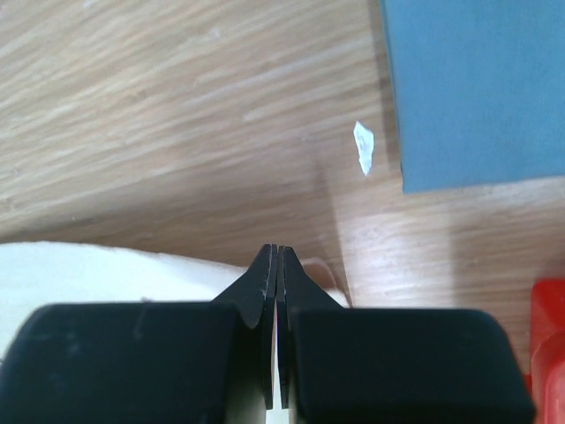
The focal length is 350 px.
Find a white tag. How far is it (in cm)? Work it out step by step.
Location: (364, 136)
Endpoints: (361, 124), (370, 168)
Apparent size = √((370 - 361)² + (168 - 124)²) = 45 px
True size ≈ 2.5 cm
Depth = focal length · true size / apparent size = 350 · 2.5 / 45 = 19.4 cm
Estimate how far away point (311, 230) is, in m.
0.221
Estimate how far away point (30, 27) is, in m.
0.242
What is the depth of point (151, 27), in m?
0.213
